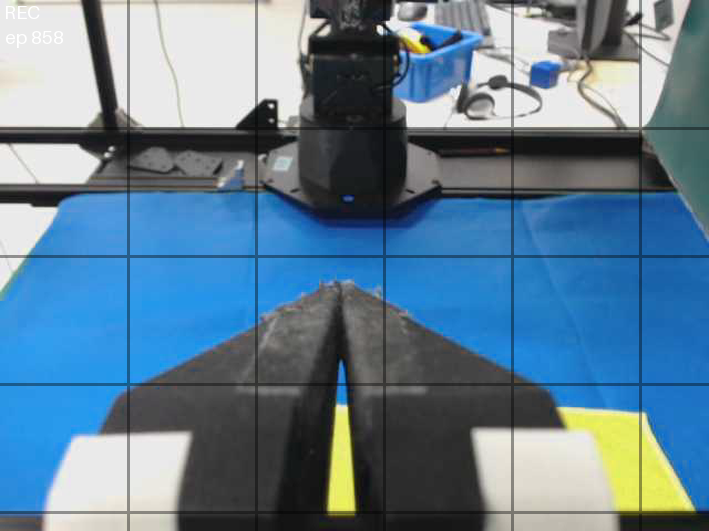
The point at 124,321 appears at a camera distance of 24.9 inches.
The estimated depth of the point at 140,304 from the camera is 25.9 inches.
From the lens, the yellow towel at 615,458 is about 19.9 inches away.
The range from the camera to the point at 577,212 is 32.6 inches.
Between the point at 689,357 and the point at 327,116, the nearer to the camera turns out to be the point at 689,357.
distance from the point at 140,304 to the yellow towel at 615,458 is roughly 16.5 inches
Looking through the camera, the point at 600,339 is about 24.5 inches away.
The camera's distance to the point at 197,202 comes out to 32.8 inches.
